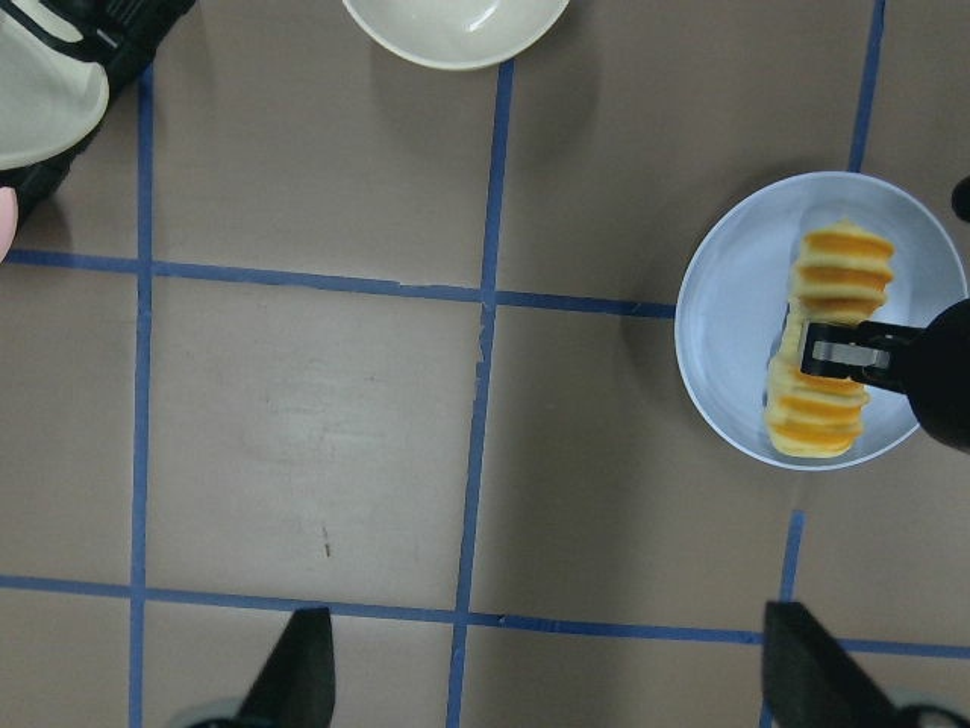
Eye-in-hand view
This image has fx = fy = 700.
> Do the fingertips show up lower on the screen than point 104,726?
No
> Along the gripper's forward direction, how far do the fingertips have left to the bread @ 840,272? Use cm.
29.7 centimetres
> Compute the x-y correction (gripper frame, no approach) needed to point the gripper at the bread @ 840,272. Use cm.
Right by 20.7 centimetres, then up by 8.5 centimetres
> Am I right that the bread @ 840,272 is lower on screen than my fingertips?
No
